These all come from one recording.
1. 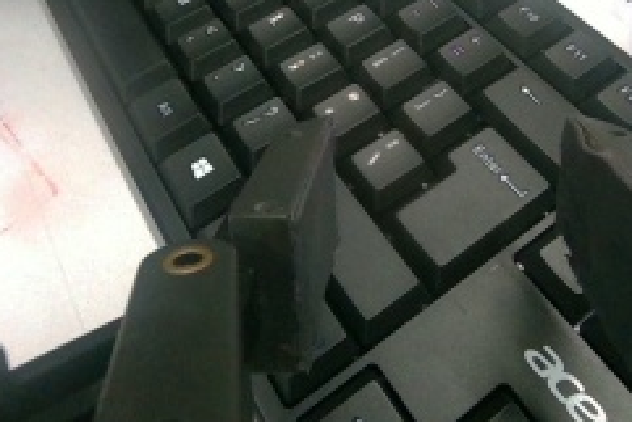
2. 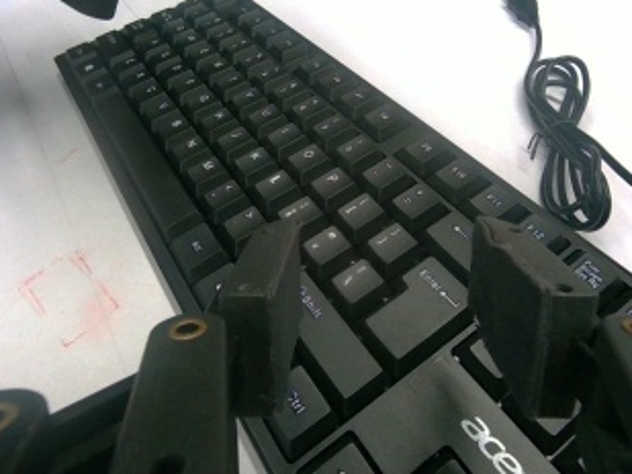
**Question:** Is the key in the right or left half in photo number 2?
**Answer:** Right.

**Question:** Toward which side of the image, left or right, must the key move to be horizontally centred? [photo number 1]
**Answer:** Left.

